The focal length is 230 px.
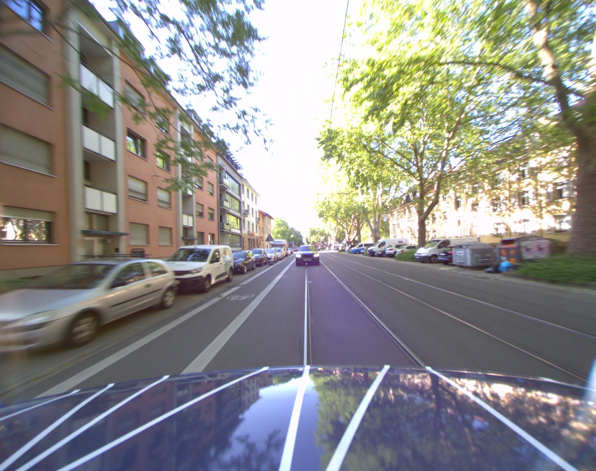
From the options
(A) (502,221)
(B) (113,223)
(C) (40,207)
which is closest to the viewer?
(C) (40,207)

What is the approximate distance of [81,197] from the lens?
11517 millimetres

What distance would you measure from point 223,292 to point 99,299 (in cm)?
539

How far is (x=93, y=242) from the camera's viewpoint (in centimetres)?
1255

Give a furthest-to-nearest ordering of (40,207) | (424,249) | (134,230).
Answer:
(424,249) → (134,230) → (40,207)

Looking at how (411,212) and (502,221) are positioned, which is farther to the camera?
(411,212)

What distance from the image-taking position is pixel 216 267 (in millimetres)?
9858

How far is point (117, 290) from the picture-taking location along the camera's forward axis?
15.3 feet

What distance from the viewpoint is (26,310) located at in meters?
3.87

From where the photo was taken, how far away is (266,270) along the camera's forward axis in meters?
17.8

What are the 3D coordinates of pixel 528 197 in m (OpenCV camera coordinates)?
(23.75, -3.90, 23.39)

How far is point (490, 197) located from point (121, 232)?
3683 cm

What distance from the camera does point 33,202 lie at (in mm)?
9759

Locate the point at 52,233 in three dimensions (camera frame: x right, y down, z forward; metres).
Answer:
(-10.40, -0.03, 10.46)

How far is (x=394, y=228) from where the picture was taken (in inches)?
2337

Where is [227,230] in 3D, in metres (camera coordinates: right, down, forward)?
(-8.86, -0.48, 30.06)

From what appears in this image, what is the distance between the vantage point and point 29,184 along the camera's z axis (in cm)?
967

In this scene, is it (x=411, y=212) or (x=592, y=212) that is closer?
(x=592, y=212)

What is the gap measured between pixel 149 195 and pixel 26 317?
1484 centimetres

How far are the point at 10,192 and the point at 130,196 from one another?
618 centimetres

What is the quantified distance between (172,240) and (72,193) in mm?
8361

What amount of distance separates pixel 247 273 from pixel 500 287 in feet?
43.3
